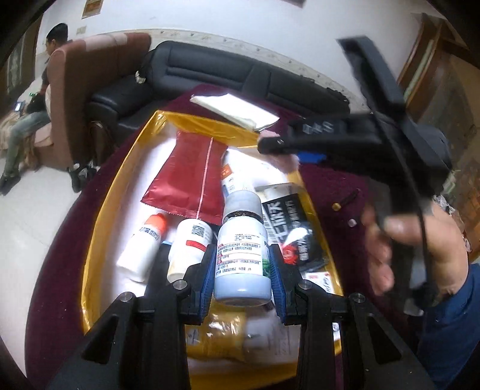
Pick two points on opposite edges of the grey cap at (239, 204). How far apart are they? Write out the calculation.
Actual span ≈ 2.8 cm
Edges: (224, 207), (261, 202)
Span in pixels = √((261 - 224)² + (207 - 202)²) = 37 px
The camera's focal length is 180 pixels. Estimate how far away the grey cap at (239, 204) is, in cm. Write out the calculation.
Depth = focal length × actual span / span in pixels = 180 × 2.8 / 37 = 13.6 cm
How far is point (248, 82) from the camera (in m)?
1.149
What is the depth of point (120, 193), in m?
0.158
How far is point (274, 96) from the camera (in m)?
1.222
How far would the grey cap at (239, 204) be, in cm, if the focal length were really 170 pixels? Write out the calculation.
Depth = focal length × actual span / span in pixels = 170 × 2.8 / 37 = 12.9 cm
